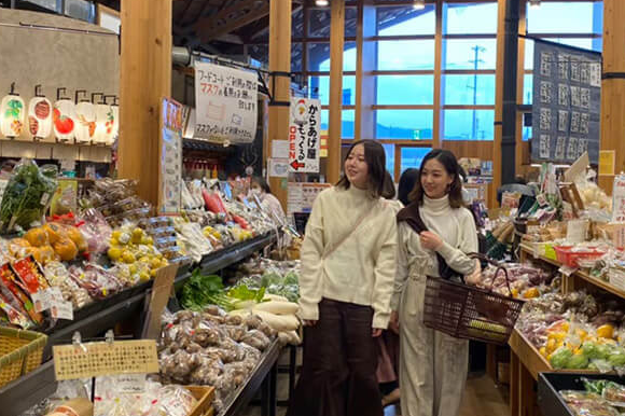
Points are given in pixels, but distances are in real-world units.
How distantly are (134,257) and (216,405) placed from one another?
0.97 m

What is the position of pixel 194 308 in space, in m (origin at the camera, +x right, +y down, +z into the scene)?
(-0.66, 0.56, 4.21)

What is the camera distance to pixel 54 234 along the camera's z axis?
2983 mm

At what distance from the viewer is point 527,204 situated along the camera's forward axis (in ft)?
21.9

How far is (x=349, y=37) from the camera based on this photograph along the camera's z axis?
22.1 meters

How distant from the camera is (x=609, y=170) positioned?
5.83 m

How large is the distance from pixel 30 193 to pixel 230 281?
112 inches

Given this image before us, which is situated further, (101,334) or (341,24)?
(341,24)

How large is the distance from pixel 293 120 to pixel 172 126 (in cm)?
491

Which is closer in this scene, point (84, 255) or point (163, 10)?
point (84, 255)

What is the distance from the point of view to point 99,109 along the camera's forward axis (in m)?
11.2

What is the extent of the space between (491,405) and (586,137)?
4.06m

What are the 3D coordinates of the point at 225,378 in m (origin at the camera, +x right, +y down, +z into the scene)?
(-0.34, 0.68, 3.00)

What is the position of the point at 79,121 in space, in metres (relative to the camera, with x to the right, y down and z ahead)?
(-3.43, -1.29, 11.04)

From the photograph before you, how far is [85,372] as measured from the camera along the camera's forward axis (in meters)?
2.14

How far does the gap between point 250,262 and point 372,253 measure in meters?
2.61

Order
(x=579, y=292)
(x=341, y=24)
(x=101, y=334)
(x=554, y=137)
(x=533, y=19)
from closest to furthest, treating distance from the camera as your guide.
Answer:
1. (x=101, y=334)
2. (x=579, y=292)
3. (x=554, y=137)
4. (x=341, y=24)
5. (x=533, y=19)

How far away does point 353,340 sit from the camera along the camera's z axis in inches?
142

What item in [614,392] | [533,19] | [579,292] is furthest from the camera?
[533,19]

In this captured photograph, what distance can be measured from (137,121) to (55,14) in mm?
9278

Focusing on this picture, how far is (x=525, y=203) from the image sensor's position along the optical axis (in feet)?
22.1

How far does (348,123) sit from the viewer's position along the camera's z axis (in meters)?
22.1

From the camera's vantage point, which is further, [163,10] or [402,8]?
[402,8]
